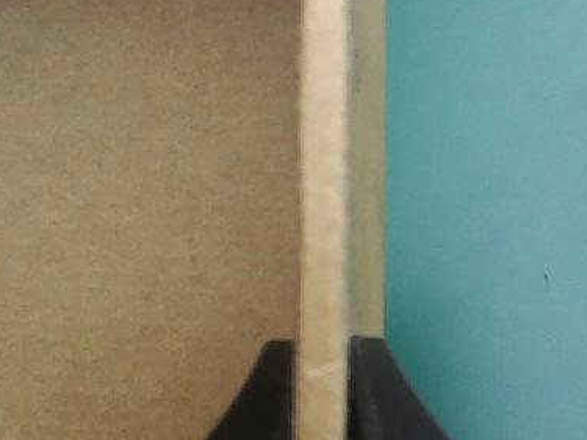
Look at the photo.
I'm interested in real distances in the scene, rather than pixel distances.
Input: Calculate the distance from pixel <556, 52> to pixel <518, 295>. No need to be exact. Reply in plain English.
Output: Straight line: 13 centimeters.
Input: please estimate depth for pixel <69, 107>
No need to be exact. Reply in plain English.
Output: 18 centimeters from the camera.
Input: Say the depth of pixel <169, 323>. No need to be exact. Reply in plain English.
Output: Its depth is about 17 centimeters.
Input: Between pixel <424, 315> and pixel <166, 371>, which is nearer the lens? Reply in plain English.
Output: That would be pixel <166, 371>.
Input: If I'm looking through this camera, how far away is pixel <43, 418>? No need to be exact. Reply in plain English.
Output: Around 17 centimeters.
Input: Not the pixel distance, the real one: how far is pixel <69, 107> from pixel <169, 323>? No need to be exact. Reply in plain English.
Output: My estimate is 5 centimeters.
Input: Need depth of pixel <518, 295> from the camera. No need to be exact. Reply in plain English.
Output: 37 centimeters, roughly.
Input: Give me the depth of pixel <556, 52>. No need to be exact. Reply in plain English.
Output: I'd estimate 40 centimeters.
